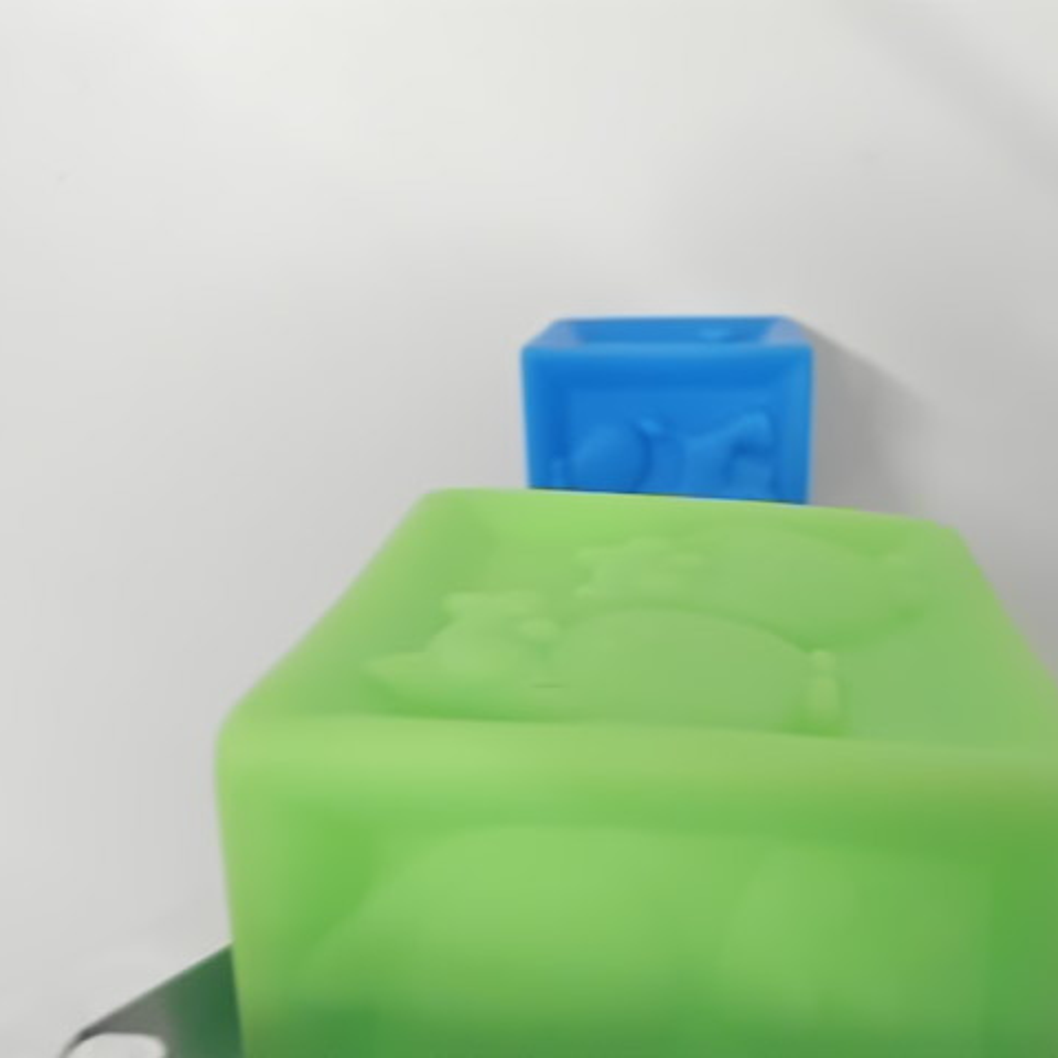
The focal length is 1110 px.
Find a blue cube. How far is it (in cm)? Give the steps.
Pixel: (673, 406)
Edge pixels: (525, 409), (810, 409)
Span in pixels = 810 - 525 = 285 px
Real span ≈ 5.4 cm
Depth = focal length * real span / span in pixels = 1110 * 5.4 / 285 = 21.0 cm
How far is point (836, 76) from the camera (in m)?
0.240
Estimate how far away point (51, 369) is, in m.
0.257
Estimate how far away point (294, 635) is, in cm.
27.5
